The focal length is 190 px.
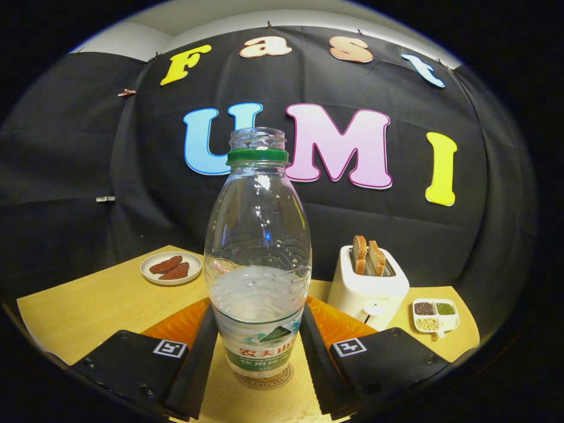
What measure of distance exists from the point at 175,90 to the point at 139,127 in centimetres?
29.3

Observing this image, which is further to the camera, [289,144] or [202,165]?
[202,165]

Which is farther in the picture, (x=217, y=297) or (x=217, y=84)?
(x=217, y=84)

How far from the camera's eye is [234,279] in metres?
0.089

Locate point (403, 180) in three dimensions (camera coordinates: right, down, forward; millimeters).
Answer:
(379, -114, 506)

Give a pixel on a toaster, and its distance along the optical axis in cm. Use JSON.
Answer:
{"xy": [369, 285], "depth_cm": 24.3}

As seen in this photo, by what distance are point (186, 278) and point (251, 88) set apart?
74.9cm

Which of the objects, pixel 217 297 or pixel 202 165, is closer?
pixel 217 297

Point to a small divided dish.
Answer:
(436, 315)

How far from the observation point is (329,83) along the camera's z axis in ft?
1.650

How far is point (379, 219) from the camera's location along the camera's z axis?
1.770 feet

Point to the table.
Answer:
(102, 305)

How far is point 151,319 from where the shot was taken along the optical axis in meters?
0.267

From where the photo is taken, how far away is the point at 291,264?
0.094 m

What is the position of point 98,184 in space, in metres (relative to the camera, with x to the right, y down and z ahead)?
(-0.928, -0.177, 0.643)

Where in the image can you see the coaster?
(265, 382)

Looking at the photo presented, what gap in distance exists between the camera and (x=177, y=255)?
567 mm

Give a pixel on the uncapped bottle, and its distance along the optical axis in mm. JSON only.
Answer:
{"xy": [258, 258], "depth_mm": 89}

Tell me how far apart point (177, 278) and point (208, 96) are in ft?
2.496

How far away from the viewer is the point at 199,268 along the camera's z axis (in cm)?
48.0

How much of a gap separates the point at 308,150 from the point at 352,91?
0.307 metres

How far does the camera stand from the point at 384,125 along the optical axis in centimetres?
48.9
